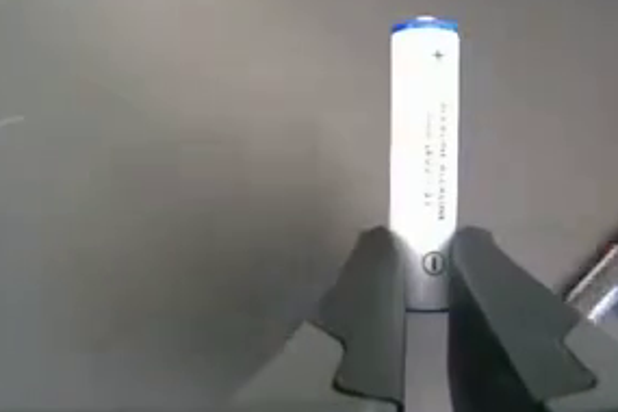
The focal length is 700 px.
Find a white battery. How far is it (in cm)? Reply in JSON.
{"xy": [423, 168], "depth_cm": 10.6}
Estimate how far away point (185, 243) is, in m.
0.181
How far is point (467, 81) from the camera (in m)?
0.196
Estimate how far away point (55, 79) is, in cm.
18.2
